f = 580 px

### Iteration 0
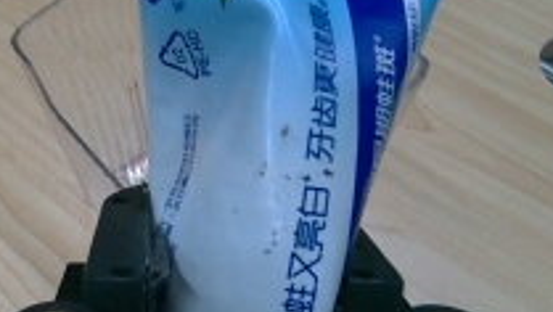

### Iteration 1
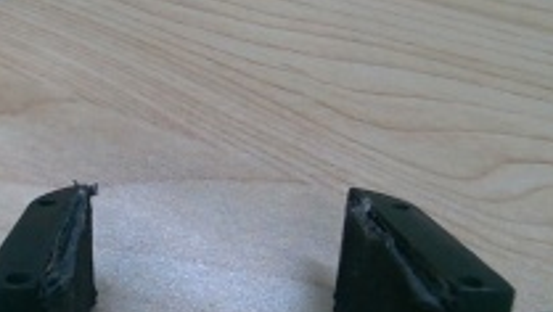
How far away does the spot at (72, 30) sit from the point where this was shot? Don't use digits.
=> six inches
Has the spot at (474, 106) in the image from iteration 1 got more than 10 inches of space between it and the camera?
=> no
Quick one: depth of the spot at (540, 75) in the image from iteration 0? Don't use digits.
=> fourteen inches
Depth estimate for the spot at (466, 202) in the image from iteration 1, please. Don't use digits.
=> five inches
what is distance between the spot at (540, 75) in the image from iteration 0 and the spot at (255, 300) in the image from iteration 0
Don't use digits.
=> twelve inches
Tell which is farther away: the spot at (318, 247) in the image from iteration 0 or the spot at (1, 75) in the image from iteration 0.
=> the spot at (1, 75) in the image from iteration 0
